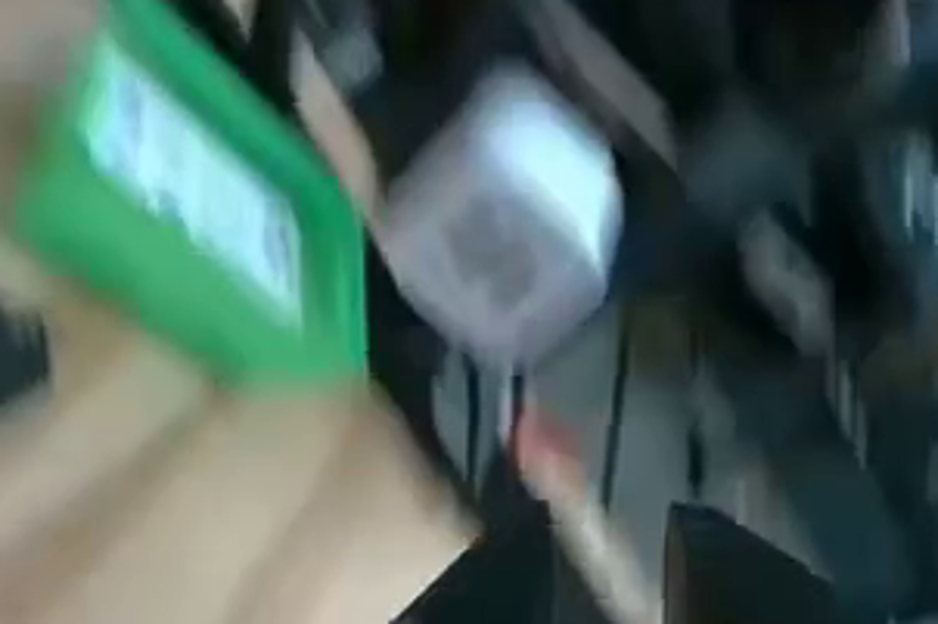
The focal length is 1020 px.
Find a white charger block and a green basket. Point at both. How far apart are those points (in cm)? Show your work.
White charger block: pixel (498, 218), depth ≈ 17.4 cm
Green basket: pixel (153, 153), depth ≈ 39.3 cm
Difference across the image ≈ 15.4 cm
Depth difference = 39.3 - 17.4 = 21.9 cm
Distance = sqrt(difference across the image^2 + depth difference^2) = sqrt(15.4^2 + 21.9^2) = 26.8 cm
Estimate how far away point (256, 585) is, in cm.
40.0
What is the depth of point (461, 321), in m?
0.187
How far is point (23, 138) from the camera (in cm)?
38.8
